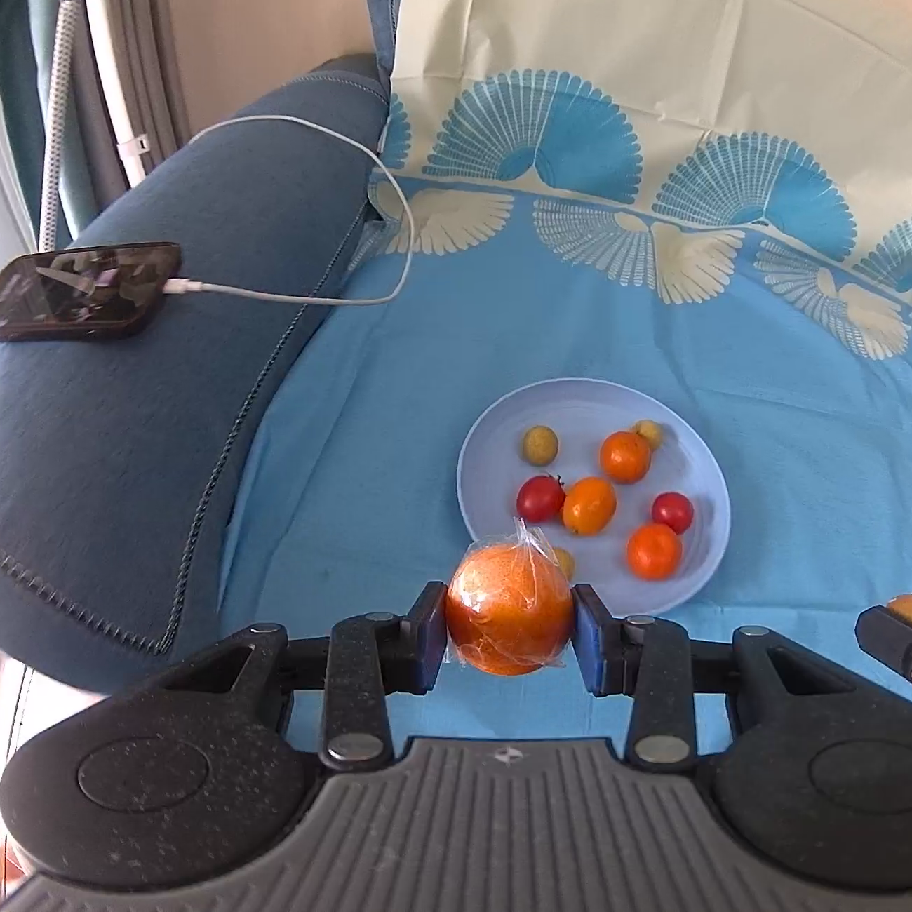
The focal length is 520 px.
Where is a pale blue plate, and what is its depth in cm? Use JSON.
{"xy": [583, 413], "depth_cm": 39.8}
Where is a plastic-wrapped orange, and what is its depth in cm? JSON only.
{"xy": [509, 602], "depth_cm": 12.4}
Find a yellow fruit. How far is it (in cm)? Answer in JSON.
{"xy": [540, 441], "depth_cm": 36.7}
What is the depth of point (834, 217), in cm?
50.7
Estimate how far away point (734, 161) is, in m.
0.513
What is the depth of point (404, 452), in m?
0.372
